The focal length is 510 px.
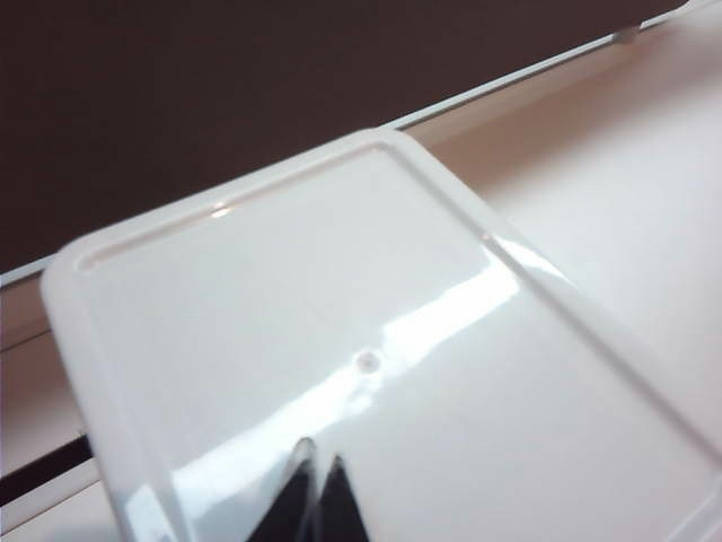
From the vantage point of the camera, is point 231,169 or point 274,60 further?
point 231,169

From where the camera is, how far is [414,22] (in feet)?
1.138

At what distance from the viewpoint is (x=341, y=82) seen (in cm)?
34.9

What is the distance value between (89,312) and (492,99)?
420 mm

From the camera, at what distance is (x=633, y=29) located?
0.542 m

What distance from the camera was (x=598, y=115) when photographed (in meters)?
0.458

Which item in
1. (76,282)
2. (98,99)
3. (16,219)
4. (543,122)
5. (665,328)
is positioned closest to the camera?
(76,282)

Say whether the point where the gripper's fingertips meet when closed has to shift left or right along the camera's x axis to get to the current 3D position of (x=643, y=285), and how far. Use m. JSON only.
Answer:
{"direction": "right", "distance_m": 0.191}

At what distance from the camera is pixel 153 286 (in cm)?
13.7

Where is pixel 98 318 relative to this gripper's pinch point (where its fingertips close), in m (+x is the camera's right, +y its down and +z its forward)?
(-0.059, -0.026, 0.035)

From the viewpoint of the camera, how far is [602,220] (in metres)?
0.379

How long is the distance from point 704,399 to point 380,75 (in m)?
0.290

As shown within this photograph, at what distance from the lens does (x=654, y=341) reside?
316mm

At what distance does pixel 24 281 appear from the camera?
331 mm

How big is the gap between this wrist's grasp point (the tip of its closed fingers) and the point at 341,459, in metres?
0.012

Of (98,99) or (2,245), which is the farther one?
(2,245)

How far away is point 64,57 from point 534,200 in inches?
12.20

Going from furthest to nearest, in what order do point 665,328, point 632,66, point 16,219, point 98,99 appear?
point 632,66
point 665,328
point 16,219
point 98,99

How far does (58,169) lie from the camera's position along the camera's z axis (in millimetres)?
281

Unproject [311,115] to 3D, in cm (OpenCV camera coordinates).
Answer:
(-4.1, -10.9, 35.7)

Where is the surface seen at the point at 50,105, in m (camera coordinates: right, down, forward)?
(-0.157, -0.082, 0.252)

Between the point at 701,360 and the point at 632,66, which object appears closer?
the point at 701,360

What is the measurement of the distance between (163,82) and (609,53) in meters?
0.449

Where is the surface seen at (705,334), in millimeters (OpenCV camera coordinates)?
(208, 39, 320)

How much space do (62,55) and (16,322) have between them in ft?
0.550

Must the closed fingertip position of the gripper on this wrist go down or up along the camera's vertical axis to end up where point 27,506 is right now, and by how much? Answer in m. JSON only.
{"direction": "down", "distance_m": 0.076}

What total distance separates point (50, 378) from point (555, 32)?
463mm
